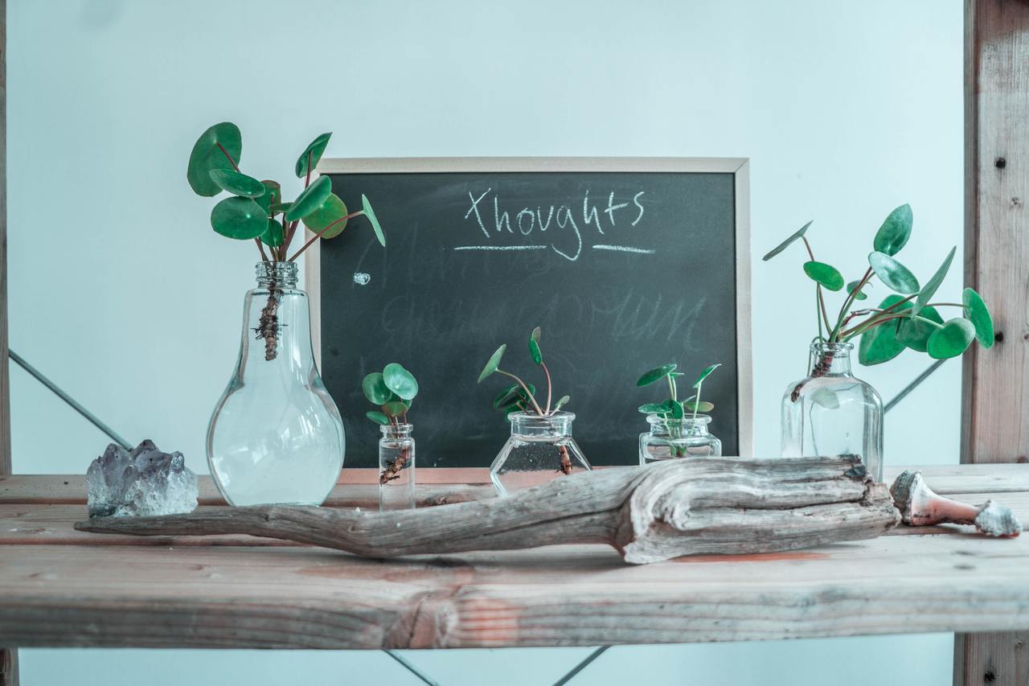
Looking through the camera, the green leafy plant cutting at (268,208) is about 65.0 cm away.
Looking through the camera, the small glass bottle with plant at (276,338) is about 64.0 cm away.
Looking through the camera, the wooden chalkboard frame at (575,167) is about 86.8 cm away.
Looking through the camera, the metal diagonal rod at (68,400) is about 90.0 cm away.
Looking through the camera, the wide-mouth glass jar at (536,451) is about 67.2 cm away.
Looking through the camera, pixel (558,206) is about 87.2 cm away.
